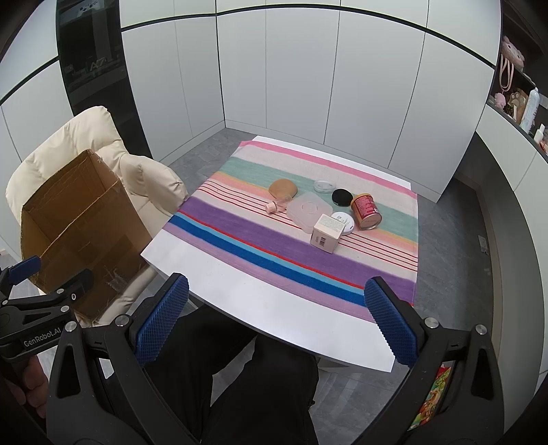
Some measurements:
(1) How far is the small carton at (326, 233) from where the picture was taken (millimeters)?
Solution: I'd estimate 378 mm.
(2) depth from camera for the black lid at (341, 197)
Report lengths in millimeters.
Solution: I'd say 501 mm.
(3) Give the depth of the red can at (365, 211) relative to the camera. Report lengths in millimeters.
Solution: The camera is 418 mm from the red can at (365, 211).
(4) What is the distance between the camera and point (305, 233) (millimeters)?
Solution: 441 mm, roughly.
